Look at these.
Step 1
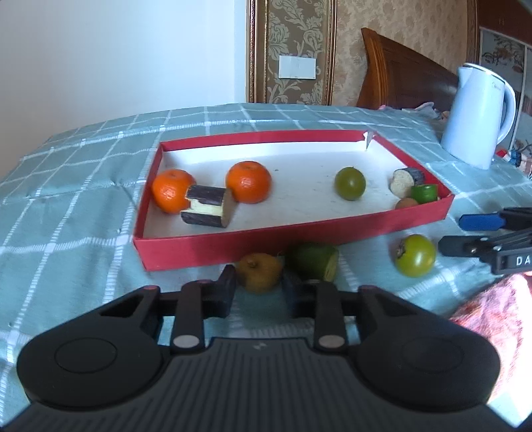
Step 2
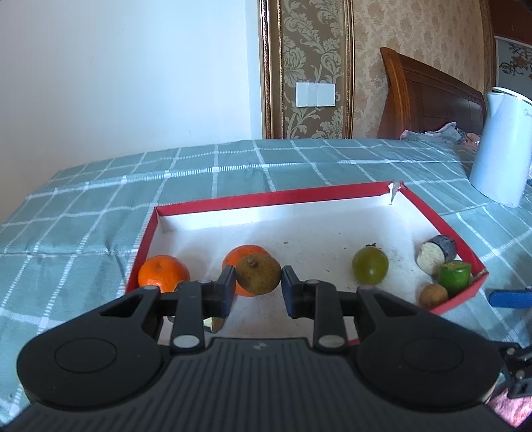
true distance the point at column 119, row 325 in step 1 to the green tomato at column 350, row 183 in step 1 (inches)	9.3
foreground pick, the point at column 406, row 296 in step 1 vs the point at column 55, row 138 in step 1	point at column 406, row 296 in step 1
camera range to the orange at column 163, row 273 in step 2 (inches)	7.0
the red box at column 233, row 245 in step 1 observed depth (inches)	6.6
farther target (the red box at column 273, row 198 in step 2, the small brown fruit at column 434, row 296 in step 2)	red box
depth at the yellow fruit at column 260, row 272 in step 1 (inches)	5.9
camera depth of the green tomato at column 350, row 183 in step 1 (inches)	9.5
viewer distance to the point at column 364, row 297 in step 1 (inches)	3.3
